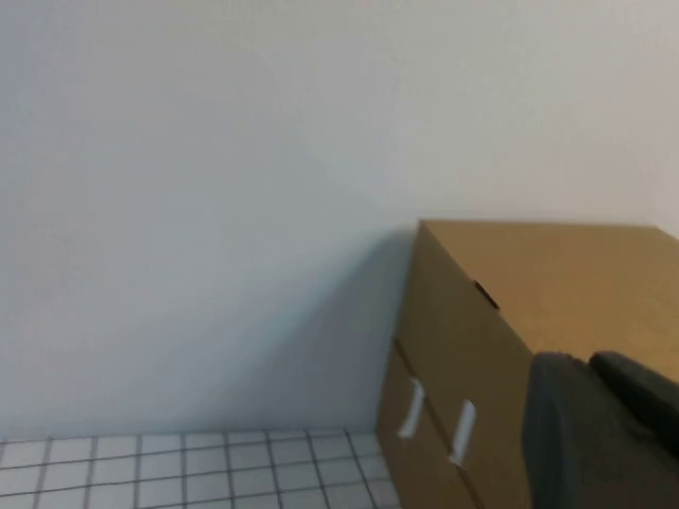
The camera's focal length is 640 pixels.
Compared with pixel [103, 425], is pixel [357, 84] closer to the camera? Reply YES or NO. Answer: YES
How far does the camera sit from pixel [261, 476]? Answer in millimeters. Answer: 678 millimetres
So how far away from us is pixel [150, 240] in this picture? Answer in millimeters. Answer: 589 millimetres
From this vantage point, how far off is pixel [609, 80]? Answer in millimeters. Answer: 587 millimetres
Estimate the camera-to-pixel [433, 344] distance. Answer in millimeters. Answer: 581 millimetres
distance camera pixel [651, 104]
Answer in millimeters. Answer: 606 millimetres
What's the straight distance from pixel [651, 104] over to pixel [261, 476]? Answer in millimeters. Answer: 533 millimetres
